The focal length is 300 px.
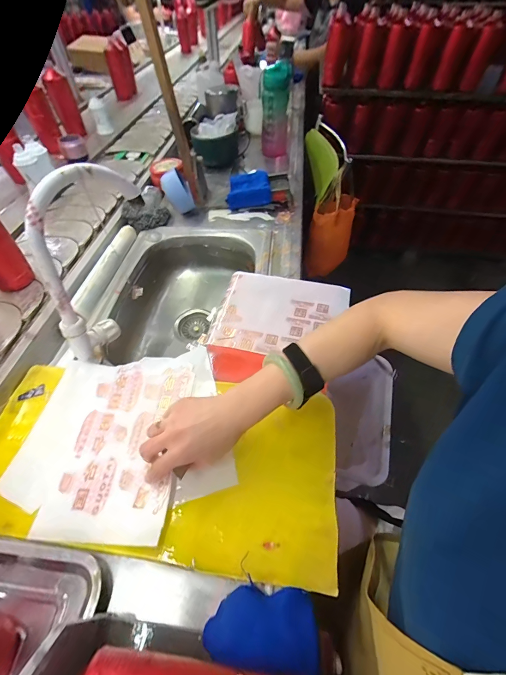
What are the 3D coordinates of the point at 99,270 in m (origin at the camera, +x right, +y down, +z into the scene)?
(-0.336, -0.148, 0.669)

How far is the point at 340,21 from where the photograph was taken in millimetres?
1172

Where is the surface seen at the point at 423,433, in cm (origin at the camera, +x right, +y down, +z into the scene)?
(64.9, 36.7, 116.1)

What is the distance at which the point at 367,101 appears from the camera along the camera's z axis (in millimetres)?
1283

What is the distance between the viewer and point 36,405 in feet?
1.62

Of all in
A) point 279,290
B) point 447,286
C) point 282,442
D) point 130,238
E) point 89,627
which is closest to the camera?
point 89,627

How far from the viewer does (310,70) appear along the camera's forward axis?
1907mm

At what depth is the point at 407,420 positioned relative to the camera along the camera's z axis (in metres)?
1.17

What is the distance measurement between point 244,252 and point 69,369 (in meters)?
0.49

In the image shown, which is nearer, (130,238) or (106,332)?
(106,332)

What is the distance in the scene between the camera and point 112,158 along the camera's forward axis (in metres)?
1.08

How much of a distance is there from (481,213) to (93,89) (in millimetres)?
2296

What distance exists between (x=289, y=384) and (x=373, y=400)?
803 mm

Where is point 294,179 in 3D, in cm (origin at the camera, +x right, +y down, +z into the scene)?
(13.1, -50.2, 96.5)

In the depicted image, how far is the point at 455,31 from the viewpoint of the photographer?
4.199 ft

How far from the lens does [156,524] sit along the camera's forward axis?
37.3cm

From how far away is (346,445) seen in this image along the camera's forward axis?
3.627 ft

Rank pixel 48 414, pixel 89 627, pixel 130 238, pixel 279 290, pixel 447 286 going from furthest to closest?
1. pixel 447 286
2. pixel 130 238
3. pixel 279 290
4. pixel 48 414
5. pixel 89 627

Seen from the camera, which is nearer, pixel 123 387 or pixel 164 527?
pixel 164 527

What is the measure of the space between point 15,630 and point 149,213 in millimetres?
810

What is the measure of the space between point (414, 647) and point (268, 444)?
0.799 ft

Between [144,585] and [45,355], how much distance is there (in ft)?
1.36

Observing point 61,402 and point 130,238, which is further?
point 130,238
